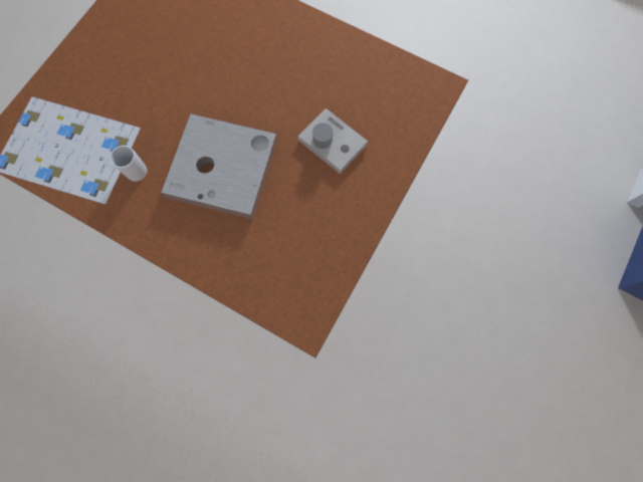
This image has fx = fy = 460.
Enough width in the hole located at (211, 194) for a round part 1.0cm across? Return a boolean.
True
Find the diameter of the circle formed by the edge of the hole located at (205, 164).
4.4cm.
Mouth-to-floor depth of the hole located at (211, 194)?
0.8cm.
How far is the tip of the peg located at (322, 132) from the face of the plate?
3.7cm.
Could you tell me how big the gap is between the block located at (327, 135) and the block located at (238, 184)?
5.2cm.
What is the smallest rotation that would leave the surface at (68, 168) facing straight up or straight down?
0 deg.
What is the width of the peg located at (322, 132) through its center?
4.8cm.
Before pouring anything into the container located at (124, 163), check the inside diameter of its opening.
5.0cm.
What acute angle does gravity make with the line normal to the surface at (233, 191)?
0 deg.
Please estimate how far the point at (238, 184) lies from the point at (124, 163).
28.3cm.
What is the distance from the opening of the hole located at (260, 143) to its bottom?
1.7cm.
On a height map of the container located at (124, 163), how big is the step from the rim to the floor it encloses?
8.0cm.
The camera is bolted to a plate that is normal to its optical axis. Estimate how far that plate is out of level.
15 deg.
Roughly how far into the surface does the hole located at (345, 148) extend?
1.1cm.
